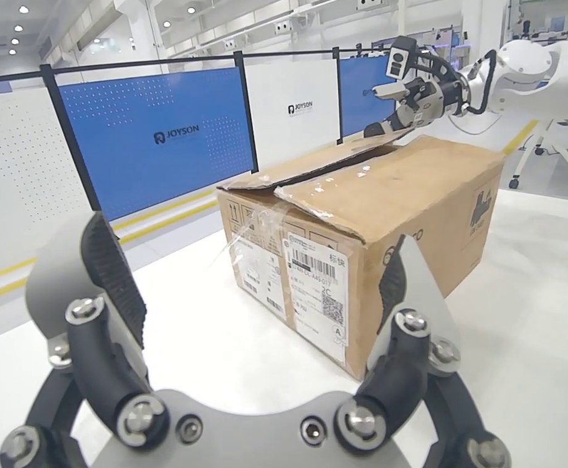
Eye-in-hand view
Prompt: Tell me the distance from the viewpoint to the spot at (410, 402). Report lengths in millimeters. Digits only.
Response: 70

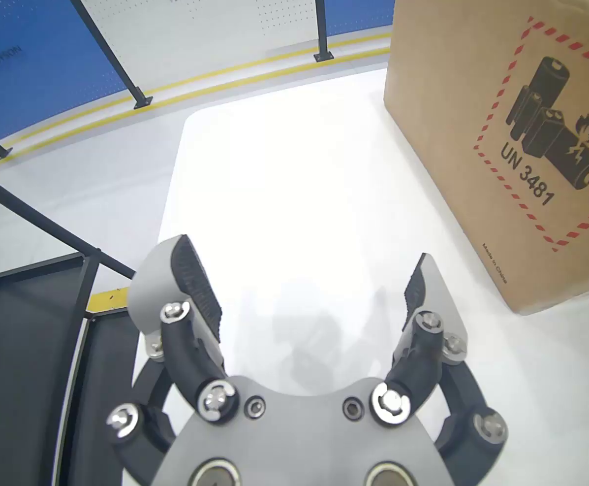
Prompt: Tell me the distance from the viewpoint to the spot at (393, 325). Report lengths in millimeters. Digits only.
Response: 170

